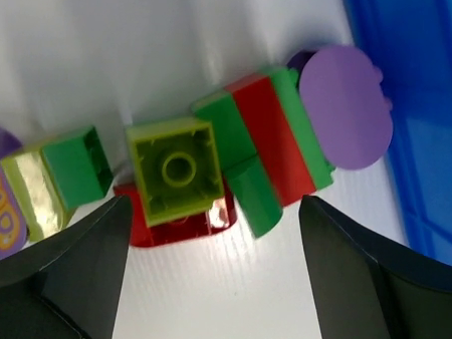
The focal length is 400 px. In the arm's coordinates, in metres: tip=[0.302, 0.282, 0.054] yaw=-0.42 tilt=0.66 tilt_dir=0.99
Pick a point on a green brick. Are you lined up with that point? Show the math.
Green brick: pixel (216, 108)
Going straight down, the gripper lands at: (209, 190)
Offset right in the image ≈ 0.006 m
Offset up in the image ≈ 0.033 m
Image right, in the arm's axes = (cos(yaw), sin(yaw)) = (cos(-0.42), sin(-0.42)) = (0.913, -0.408)
Image up, in the arm's axes = (-sin(yaw), cos(yaw)) = (0.408, 0.913)
Move = offset right * image right + offset up * image up = 0.006 * (0.913, -0.408) + 0.033 * (0.408, 0.913) = (0.019, 0.028) m
Goal = tip + move = (0.302, 0.282) + (0.019, 0.028) = (0.321, 0.310) m
Distance to move = sqrt(0.019^2 + 0.028^2) = 0.034 m
Lined up (within 0.02 m)? 0.034 >= 0.02, so no
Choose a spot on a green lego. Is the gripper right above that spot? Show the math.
Green lego: pixel (173, 153)
Going straight down, the gripper lands at: (209, 190)
Offset right in the image ≈ -0.015 m
Offset up in the image ≈ 0.016 m
Image right, in the arm's axes = (cos(yaw), sin(yaw)) = (cos(-0.42), sin(-0.42)) = (0.913, -0.408)
Image up, in the arm's axes = (-sin(yaw), cos(yaw)) = (0.408, 0.913)
Move = offset right * image right + offset up * image up = -0.015 * (0.913, -0.408) + 0.016 * (0.408, 0.913) = (-0.007, 0.021) m
Goal = tip + move = (0.302, 0.282) + (-0.007, 0.021) = (0.295, 0.303) m
Distance to move = sqrt((-0.007)^2 + 0.021^2) = 0.022 m
Lined up (within 0.02 m)? 0.022 >= 0.02, so no
